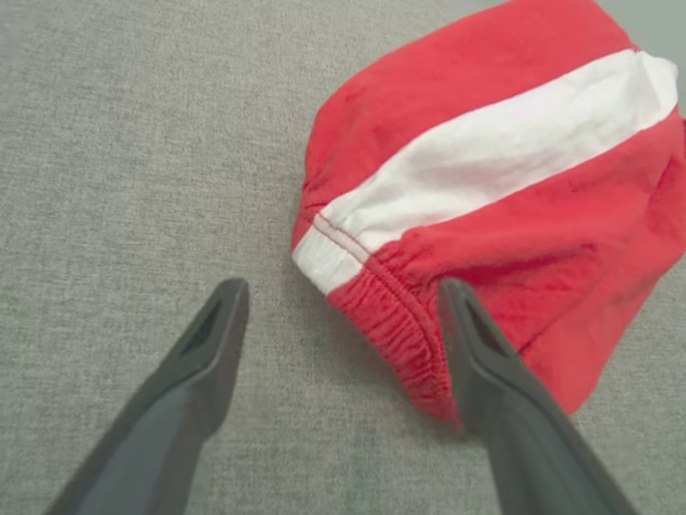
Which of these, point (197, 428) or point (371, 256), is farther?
point (371, 256)

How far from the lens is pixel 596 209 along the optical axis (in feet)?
0.522

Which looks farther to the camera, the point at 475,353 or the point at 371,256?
the point at 371,256

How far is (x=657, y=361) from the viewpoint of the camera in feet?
0.624

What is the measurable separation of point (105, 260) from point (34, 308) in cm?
2.4

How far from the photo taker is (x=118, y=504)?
5.9 centimetres

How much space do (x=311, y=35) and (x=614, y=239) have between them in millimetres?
189

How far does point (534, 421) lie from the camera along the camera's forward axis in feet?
0.229

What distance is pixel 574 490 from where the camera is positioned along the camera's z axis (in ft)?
0.199

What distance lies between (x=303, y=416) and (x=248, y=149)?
10.6 centimetres

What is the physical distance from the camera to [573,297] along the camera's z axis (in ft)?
0.473

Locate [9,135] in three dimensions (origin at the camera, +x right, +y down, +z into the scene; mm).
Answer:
(-115, -42, 158)

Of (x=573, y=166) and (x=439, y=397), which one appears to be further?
(x=573, y=166)

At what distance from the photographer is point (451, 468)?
144 millimetres

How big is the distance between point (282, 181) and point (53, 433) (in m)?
0.112

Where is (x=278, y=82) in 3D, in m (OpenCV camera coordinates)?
(-0.029, -0.082, 0.220)

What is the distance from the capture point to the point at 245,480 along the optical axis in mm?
125

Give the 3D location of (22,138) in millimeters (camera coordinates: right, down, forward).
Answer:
(-111, -41, 158)

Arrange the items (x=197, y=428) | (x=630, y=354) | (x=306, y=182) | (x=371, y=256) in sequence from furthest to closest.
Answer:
(x=630, y=354)
(x=306, y=182)
(x=371, y=256)
(x=197, y=428)

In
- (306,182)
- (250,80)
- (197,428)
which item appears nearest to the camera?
(197,428)

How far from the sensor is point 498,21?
0.175m

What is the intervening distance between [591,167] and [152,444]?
0.526 ft
